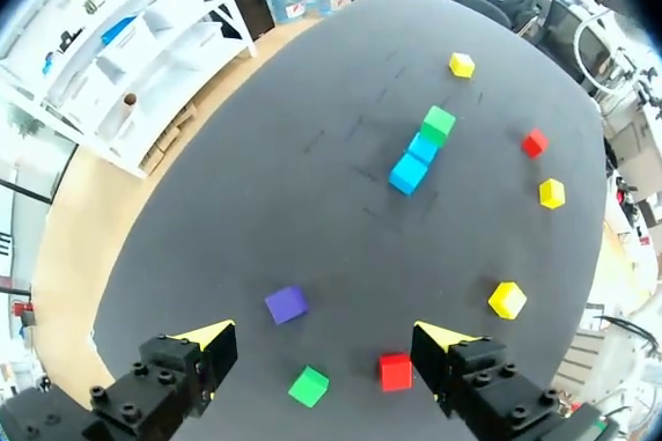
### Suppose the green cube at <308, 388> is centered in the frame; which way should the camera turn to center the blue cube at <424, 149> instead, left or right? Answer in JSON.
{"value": "right"}

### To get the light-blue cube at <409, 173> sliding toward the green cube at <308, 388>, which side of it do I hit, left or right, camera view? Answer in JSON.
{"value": "right"}

